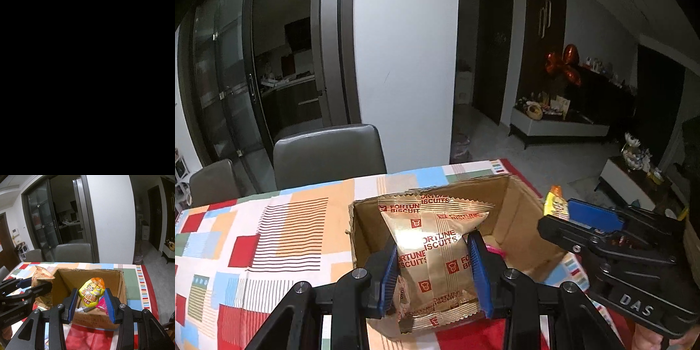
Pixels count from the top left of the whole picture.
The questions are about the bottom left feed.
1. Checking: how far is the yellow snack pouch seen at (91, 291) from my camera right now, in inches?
4.4 inches
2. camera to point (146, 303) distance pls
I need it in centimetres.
24.9 centimetres
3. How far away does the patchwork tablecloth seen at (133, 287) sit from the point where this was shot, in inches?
13.4 inches
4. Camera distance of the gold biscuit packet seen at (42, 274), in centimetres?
14.3 centimetres
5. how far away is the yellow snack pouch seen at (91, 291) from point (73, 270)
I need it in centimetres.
18.0 centimetres
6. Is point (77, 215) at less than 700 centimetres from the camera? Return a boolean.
true
